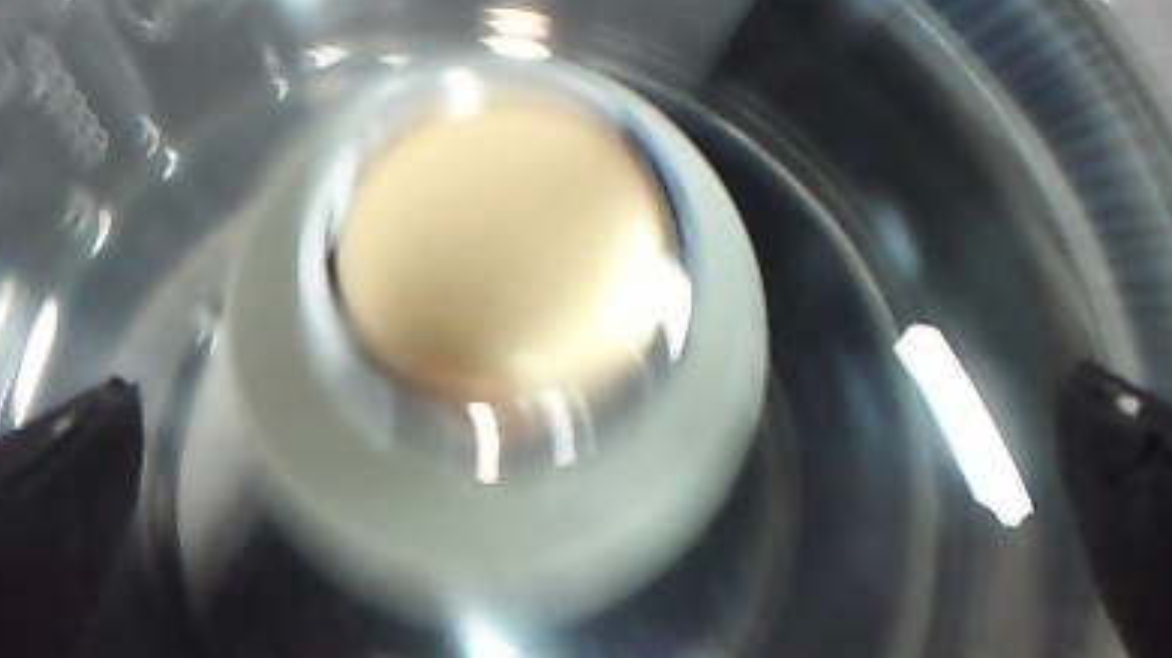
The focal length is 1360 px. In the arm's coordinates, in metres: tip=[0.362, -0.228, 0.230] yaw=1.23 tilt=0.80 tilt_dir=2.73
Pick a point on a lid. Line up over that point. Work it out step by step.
Lid: at (434, 289)
Going straight down, the gripper lands at: (577, 499)
Error right in the image ≈ -0.019 m
Error up in the image ≈ 0.020 m
Image right, in the arm's axes = (cos(yaw), sin(yaw)) = (cos(1.23), sin(1.23)) = (0.334, 0.942)
Image up, in the arm's axes = (-sin(yaw), cos(yaw)) = (-0.942, 0.334)
Move = error right × image right + error up × image up = -0.019 × (0.334, 0.942) + 0.020 × (-0.942, 0.334) = (-0.025, -0.011) m
Goal = tip + move = (0.362, -0.228) + (-0.025, -0.011) = (0.337, -0.239) m
Distance to move = √((-0.025)² + (-0.011)²) = 0.027 m
Lined up to begin with (within 0.02 m)? 0.027 ≥ 0.02, so no
